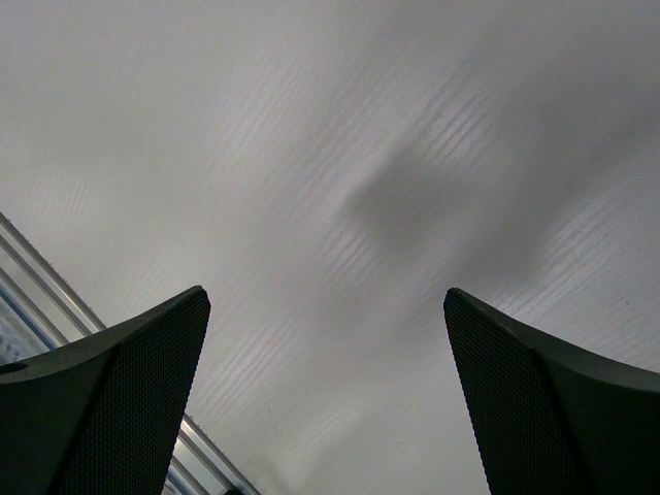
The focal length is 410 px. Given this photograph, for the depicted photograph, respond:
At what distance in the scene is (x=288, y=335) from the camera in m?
0.247

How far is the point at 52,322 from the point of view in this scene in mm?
336

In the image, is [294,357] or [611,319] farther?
[294,357]

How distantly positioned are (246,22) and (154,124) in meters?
0.085

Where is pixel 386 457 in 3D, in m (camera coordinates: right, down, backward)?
(0.033, 0.128, -0.244)

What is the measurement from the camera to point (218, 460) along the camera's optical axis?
11.90 inches

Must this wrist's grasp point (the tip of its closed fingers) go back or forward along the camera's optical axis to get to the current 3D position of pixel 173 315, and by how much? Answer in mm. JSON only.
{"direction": "back", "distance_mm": 33}

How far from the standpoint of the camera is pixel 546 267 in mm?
182

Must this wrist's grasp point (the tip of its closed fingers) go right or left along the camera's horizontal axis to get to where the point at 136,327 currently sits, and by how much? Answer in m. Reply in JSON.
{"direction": "left", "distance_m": 0.046}

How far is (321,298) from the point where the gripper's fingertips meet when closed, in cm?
8.2

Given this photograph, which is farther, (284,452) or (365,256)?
(284,452)

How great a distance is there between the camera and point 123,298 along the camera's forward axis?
0.295m

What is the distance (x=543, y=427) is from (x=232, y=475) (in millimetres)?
285

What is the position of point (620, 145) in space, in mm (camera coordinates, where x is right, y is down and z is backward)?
(115, -40, -160)

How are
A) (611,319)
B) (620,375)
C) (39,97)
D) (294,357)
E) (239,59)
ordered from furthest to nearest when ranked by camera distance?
(39,97) → (294,357) → (239,59) → (611,319) → (620,375)

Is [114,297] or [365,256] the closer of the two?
[365,256]

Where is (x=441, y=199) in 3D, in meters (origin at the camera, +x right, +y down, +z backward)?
(0.052, -0.023, -0.192)

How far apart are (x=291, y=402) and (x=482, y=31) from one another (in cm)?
23.0

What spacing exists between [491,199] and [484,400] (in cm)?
10.2

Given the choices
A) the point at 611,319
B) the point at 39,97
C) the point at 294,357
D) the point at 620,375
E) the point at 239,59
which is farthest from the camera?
the point at 39,97

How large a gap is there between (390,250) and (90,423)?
15.5cm

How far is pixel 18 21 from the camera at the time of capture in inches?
10.28

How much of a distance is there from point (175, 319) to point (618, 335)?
0.184m

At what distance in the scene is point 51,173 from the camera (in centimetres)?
28.9

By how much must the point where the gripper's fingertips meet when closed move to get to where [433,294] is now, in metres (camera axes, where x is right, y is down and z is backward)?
(0.055, 0.006, -0.056)

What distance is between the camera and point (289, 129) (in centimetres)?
21.1

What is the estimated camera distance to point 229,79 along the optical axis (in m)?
0.216
